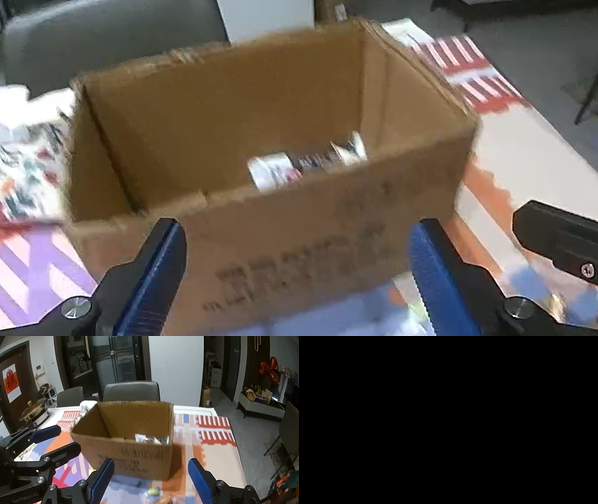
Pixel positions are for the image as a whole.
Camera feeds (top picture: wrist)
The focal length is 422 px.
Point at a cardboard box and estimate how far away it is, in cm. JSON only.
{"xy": [303, 248], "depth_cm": 23.2}
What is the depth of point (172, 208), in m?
0.367
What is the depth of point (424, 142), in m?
0.215
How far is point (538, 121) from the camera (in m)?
0.459
